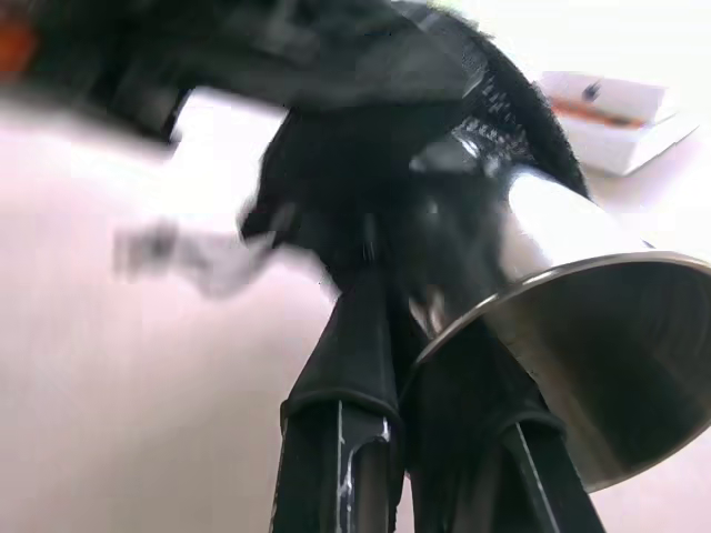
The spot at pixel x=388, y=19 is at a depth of 7.7 centimeters.
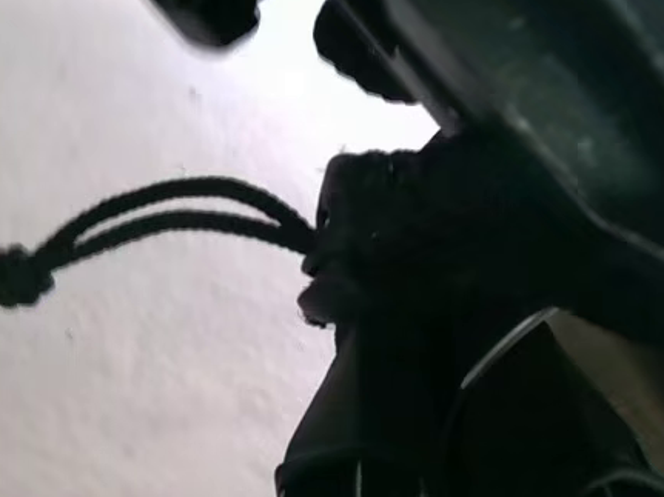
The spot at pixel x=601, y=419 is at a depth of 6.0 centimeters.
